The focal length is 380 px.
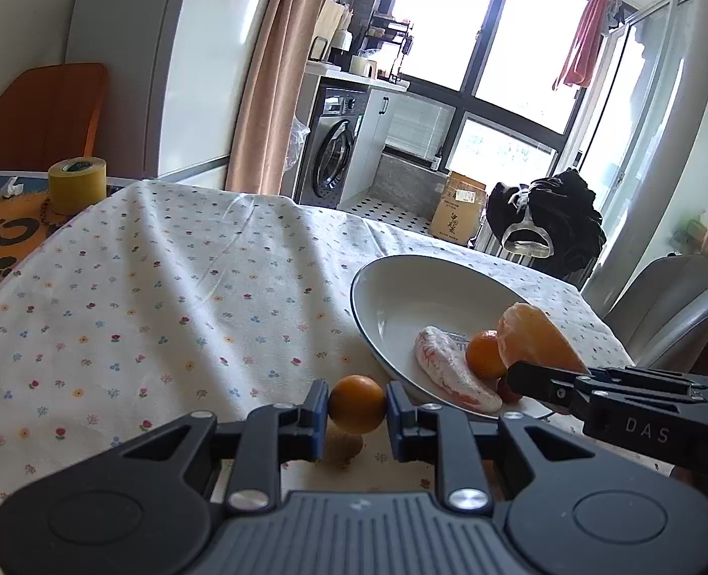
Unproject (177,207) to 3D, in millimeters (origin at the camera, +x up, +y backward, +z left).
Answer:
(99, -417, 216)

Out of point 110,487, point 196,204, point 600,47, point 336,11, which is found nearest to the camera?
point 110,487

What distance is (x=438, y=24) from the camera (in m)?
2.28

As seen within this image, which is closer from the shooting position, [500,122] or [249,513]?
[249,513]

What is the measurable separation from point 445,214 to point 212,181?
5.764 feet

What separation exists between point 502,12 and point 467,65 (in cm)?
53.1

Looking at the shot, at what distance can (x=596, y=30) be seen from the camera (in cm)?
137.7

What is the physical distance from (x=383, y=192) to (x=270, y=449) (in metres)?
2.91

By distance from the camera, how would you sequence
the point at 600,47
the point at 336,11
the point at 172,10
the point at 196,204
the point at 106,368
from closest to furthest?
1. the point at 106,368
2. the point at 196,204
3. the point at 172,10
4. the point at 336,11
5. the point at 600,47

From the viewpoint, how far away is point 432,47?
7.804 ft

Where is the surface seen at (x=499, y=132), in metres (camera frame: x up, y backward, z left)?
(1.174, -2.492, -1.084)

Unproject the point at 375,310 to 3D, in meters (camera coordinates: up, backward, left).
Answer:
(-0.019, -0.312, -0.018)

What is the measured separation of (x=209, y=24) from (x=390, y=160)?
213.1 centimetres

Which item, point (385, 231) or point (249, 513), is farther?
point (385, 231)

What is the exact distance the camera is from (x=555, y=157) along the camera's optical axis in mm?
2376

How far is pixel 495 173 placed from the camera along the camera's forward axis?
2.64 metres

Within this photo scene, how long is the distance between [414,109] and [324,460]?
2885 mm

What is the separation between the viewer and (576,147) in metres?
2.17

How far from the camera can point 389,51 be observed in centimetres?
238.1

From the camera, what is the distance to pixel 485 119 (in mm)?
2458

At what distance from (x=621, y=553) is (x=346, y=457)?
0.582 feet

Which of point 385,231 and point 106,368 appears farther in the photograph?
point 385,231

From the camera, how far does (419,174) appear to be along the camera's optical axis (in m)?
2.71
